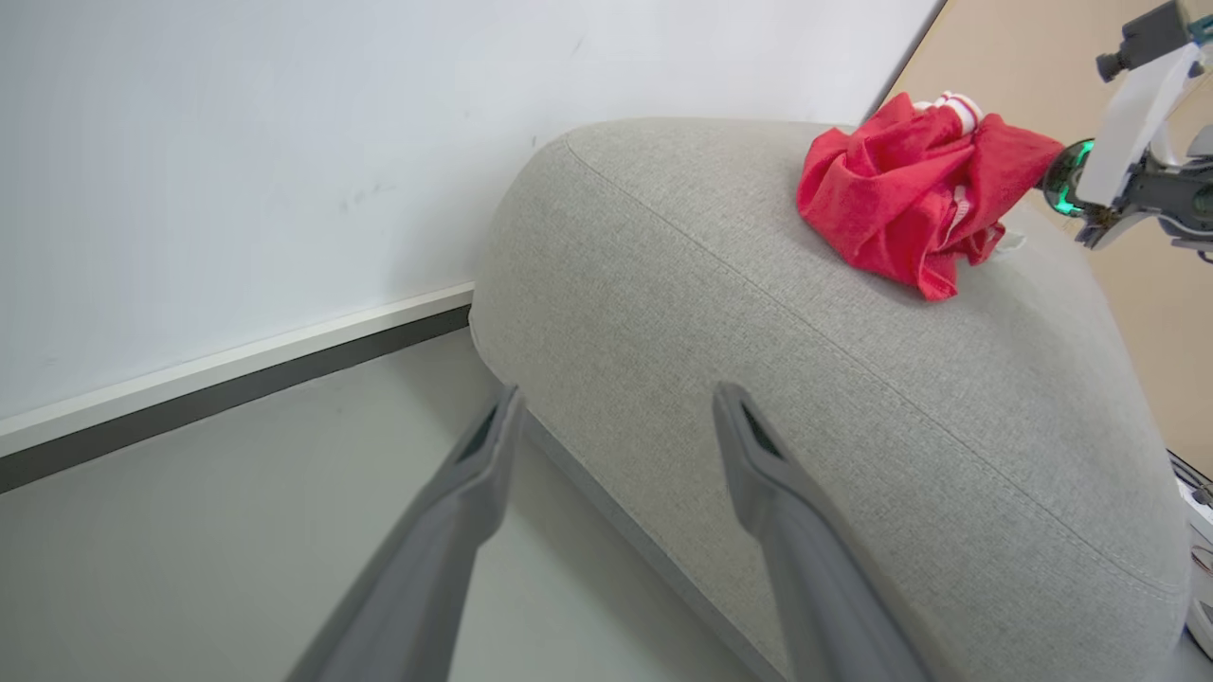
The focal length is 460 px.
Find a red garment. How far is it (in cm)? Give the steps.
Position in the image: (886, 171)
Edge pixels: (814, 141), (996, 222)
Apparent span = sqrt((996 - 814)^2 + (222 - 141)^2) = 199 px
Actual span ≈ 13.8 cm
Depth = focal length * actual span / apparent span = 460 * 13.8 / 199 = 31.9 cm
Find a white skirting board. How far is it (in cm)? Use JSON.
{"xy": [398, 315], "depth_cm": 54.1}
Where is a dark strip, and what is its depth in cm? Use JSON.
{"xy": [929, 29], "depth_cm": 112.1}
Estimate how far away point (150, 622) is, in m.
0.319
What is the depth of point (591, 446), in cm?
39.6
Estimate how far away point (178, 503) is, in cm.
38.0
